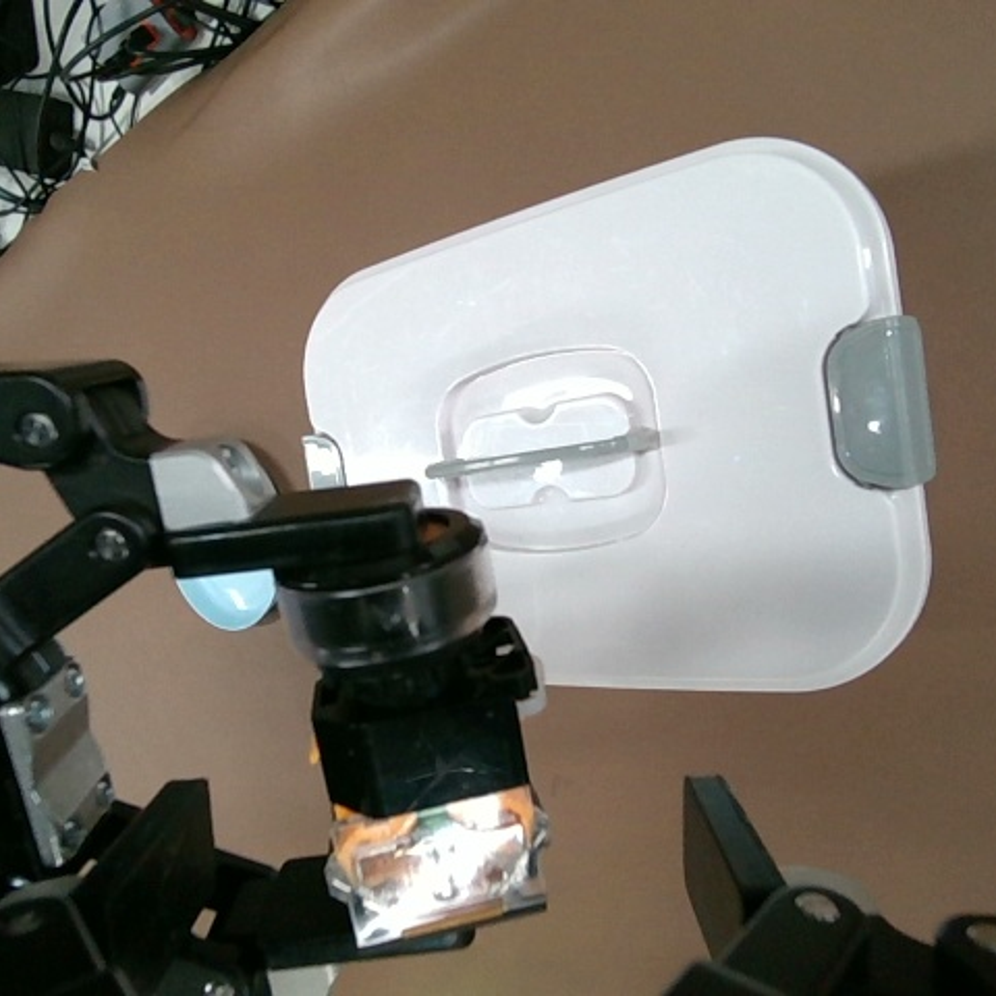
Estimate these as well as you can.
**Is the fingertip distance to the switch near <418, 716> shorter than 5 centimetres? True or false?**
true

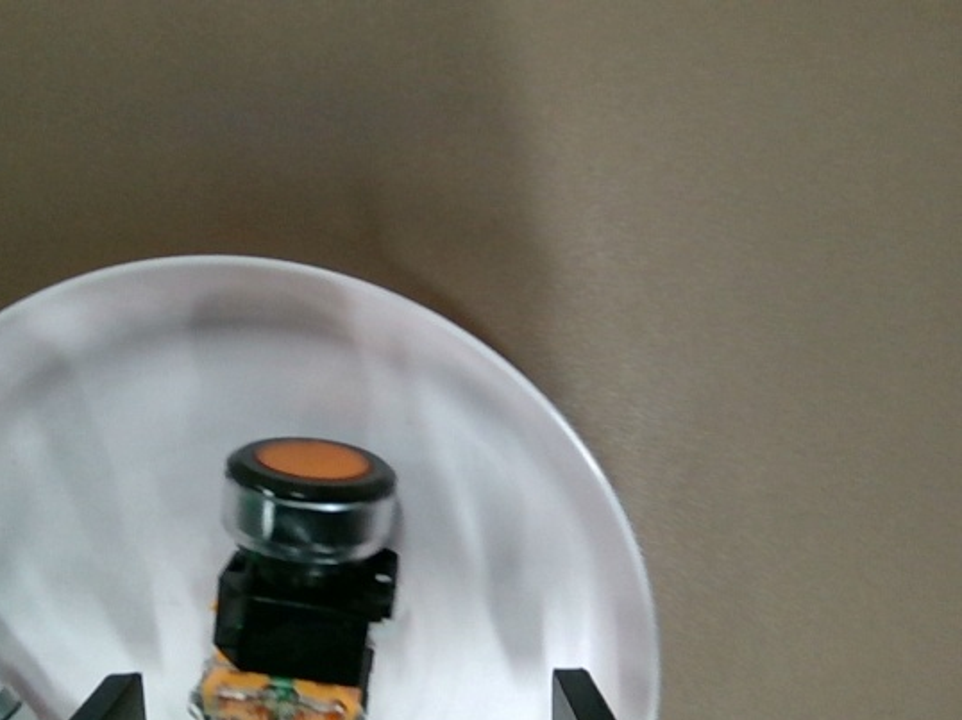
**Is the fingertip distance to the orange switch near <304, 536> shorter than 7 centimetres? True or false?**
true

